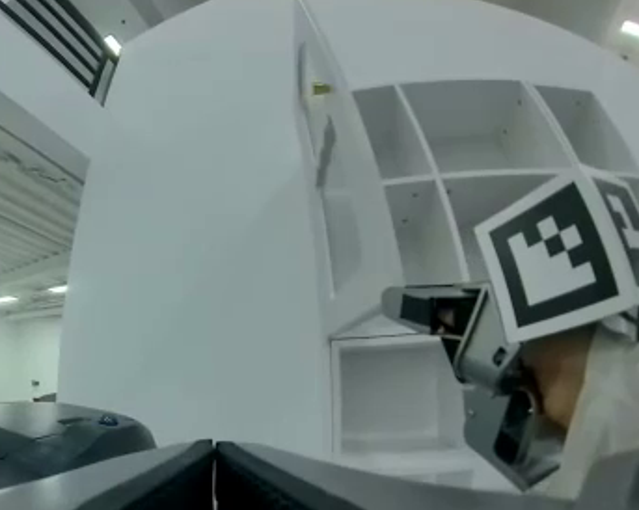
### Based on this photo, what's the distance between the spot at pixel x=97, y=99 and the spot at pixel x=349, y=341, in meters?
2.309 m

### checking depth order, the spot at pixel x=127, y=427 or the spot at pixel x=412, y=268 nearer the camera?
the spot at pixel x=127, y=427

### Which is closest to the camera between the spot at pixel x=349, y=341 and the spot at pixel x=97, y=99?
the spot at pixel x=349, y=341

### Tell me the distance between the spot at pixel x=412, y=268 and the spot at pixel x=291, y=214. Answer in meters.
0.409 m

### Where along the depth axis is the spot at pixel x=94, y=451, counting from the camera, in meters?
0.312 m

